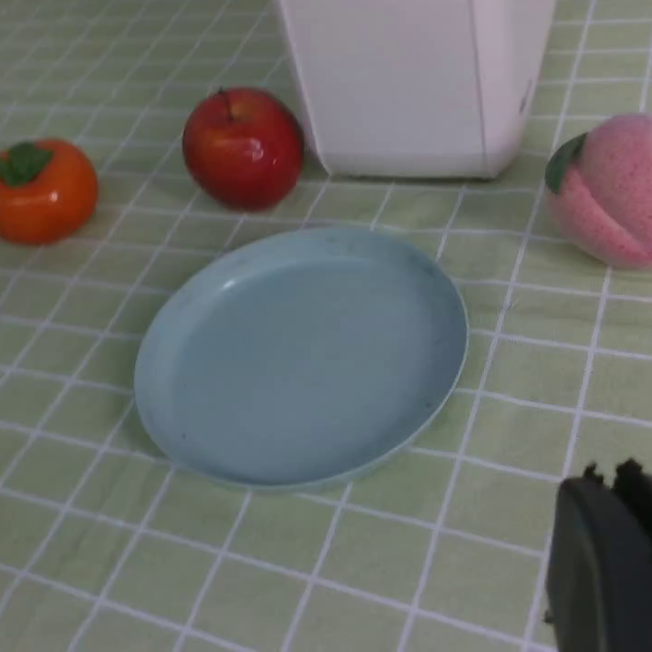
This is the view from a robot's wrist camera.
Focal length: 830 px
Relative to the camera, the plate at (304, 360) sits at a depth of 0.462 m.
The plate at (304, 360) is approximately 0.186 m in width.
